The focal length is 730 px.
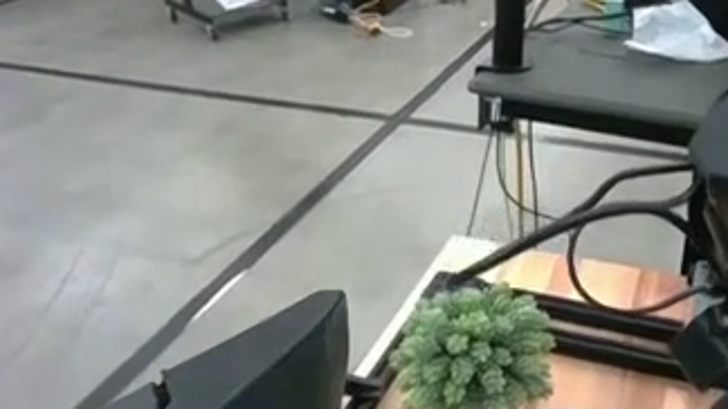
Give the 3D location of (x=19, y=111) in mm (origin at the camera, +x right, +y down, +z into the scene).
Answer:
(-1592, -442, 3764)

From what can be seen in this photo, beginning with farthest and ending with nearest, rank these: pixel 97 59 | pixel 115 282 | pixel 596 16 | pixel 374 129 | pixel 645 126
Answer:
pixel 97 59, pixel 374 129, pixel 115 282, pixel 596 16, pixel 645 126

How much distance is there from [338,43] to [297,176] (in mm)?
1554

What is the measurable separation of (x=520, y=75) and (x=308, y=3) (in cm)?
410.2

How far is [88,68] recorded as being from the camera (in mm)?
4220

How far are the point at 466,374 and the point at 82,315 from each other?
196.5 centimetres

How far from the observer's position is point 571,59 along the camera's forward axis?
1.09m

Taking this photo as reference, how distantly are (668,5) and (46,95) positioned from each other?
345.7cm

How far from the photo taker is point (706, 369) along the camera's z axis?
39.0cm

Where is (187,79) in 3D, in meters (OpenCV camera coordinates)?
(-0.875, -0.640, 3.941)

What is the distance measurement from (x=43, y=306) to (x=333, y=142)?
1266 millimetres

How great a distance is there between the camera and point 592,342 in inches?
28.98

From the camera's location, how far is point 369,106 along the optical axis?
3460mm

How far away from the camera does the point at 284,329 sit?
94mm

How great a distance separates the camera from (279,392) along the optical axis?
84mm

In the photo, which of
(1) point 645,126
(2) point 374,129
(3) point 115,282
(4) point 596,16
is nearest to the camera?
(1) point 645,126

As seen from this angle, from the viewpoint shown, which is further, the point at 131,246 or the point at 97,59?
the point at 97,59

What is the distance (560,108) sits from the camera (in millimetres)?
981

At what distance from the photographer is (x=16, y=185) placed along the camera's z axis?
311.5 cm

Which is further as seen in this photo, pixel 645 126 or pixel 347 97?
pixel 347 97

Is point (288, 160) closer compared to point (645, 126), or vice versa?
point (645, 126)

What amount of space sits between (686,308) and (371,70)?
3.20 meters

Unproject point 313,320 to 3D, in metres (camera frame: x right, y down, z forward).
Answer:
(-0.006, 0.015, 0.096)
